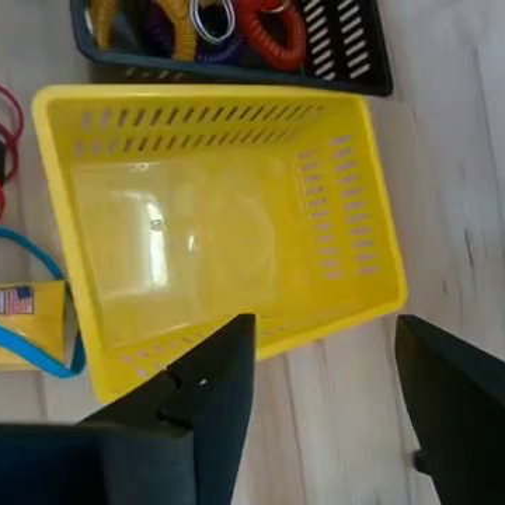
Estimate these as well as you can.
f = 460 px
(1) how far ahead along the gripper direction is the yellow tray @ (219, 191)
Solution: About 147 millimetres.
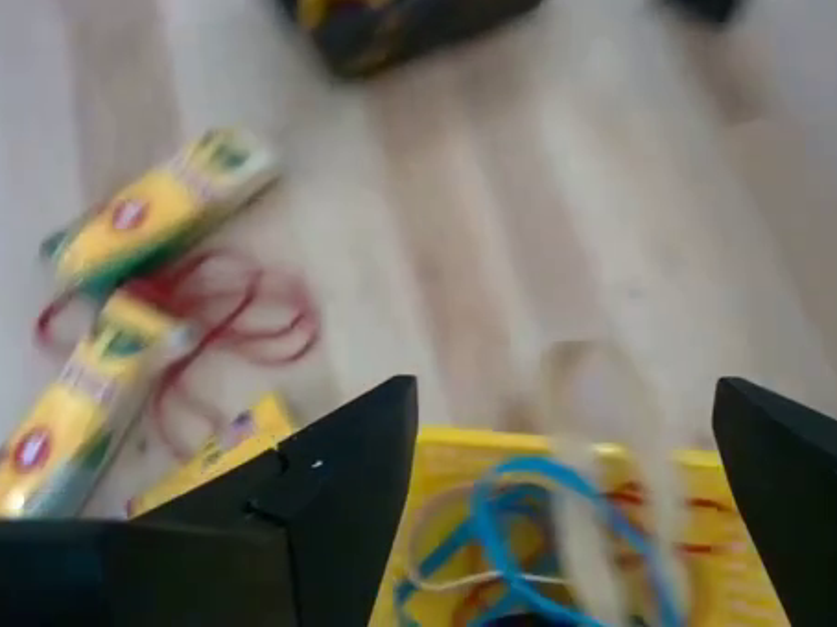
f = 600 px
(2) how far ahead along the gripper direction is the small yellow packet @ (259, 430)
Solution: About 95 millimetres.
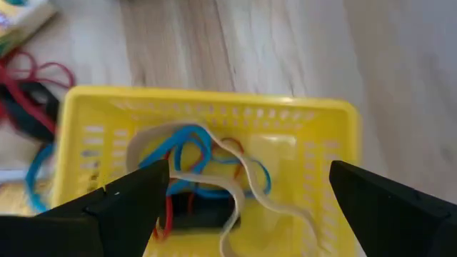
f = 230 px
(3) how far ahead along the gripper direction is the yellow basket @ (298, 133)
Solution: About 55 millimetres.
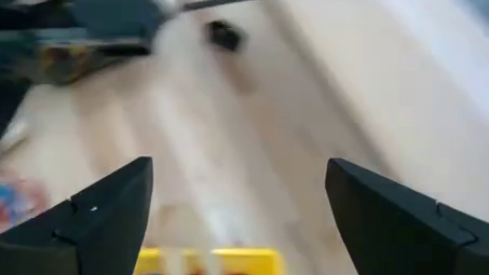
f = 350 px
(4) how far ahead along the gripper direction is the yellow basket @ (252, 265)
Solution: About 122 millimetres.
